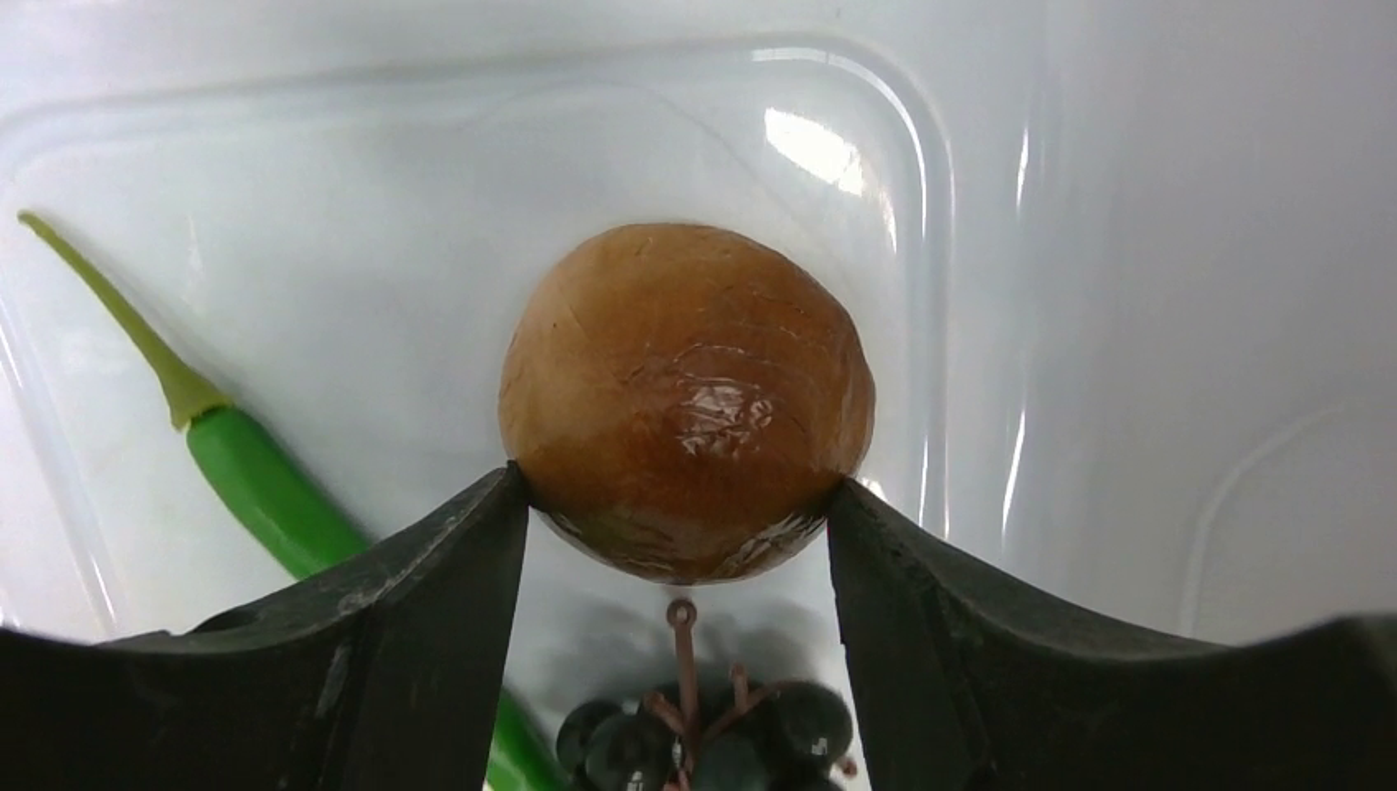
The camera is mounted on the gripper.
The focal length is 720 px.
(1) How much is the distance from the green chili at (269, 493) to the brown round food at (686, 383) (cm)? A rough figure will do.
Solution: Around 10 centimetres.
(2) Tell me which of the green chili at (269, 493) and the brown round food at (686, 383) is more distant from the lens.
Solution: The more distant is the green chili.
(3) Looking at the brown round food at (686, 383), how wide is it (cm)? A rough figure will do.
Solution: Maybe 7 centimetres.
